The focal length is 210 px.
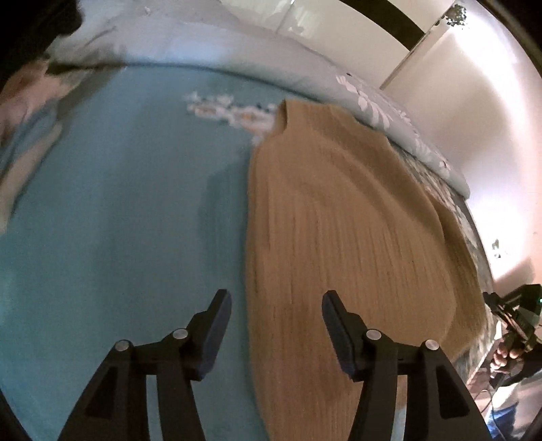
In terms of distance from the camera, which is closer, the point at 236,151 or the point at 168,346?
the point at 168,346

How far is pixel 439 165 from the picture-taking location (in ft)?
1.917

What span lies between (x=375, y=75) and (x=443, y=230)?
1760 millimetres

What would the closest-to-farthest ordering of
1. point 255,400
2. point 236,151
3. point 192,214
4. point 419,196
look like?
point 255,400 → point 192,214 → point 236,151 → point 419,196

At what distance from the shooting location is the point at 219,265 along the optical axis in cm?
16.0

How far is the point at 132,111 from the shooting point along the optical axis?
7.73 inches

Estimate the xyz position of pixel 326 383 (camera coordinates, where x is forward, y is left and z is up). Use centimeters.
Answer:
(13.2, -4.1, -11.3)

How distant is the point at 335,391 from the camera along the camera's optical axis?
5.10 inches

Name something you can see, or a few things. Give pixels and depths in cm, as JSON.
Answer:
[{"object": "tan knit sweater", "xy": [346, 237], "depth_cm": 20.9}, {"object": "bed sheet", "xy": [119, 221], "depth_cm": 13.9}]

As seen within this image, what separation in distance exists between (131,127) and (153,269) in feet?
0.612

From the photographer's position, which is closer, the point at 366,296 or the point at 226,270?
the point at 226,270

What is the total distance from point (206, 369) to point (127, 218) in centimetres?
14.1

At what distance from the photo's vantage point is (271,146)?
23.2 centimetres

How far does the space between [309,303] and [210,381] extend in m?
0.097

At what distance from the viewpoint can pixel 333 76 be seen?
1.435ft

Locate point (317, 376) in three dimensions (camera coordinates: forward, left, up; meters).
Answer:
(0.134, -0.033, -0.107)

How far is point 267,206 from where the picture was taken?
0.628 ft

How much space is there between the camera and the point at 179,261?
149 mm
